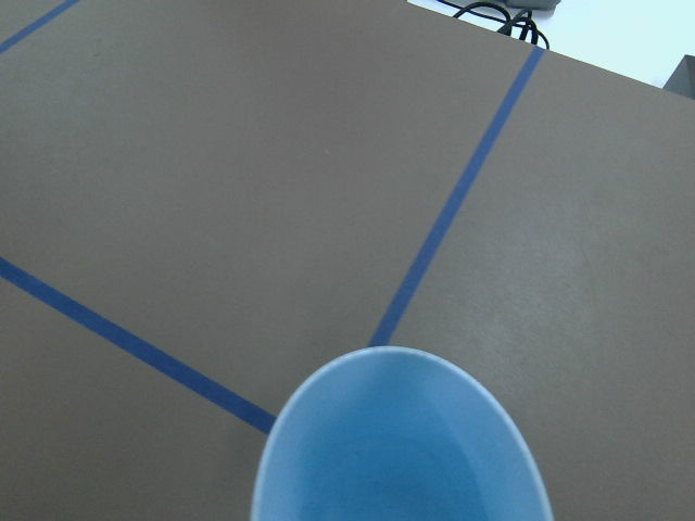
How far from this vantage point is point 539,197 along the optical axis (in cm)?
35.8

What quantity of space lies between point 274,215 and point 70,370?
15.2cm

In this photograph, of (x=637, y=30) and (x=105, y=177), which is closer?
(x=105, y=177)

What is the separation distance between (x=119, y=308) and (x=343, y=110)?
220mm

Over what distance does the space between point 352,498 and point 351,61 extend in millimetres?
343

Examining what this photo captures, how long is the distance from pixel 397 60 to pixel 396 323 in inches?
9.69

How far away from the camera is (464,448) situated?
0.189 m

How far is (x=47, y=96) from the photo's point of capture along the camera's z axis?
392 mm

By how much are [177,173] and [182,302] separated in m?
0.104

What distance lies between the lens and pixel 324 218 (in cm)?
34.1

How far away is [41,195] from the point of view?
340 mm

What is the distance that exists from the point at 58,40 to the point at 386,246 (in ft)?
1.124

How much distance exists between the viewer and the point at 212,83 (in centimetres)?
40.7

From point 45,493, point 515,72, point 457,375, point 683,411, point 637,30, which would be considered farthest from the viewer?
point 637,30

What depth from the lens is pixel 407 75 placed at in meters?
0.420

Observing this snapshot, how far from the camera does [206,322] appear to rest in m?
0.297

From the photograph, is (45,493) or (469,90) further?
(469,90)

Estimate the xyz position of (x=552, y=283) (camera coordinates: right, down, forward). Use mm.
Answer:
(131, 16, 320)

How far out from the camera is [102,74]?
16.05 inches

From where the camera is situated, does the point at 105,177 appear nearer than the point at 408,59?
Yes

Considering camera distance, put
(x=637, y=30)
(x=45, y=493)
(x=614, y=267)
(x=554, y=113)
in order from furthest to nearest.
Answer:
(x=637, y=30) > (x=554, y=113) > (x=614, y=267) > (x=45, y=493)

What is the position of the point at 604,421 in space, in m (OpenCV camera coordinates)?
(0.141, 0.090, 0.275)

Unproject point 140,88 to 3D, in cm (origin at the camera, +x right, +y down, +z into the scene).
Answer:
(-16.6, -13.6, 40.1)
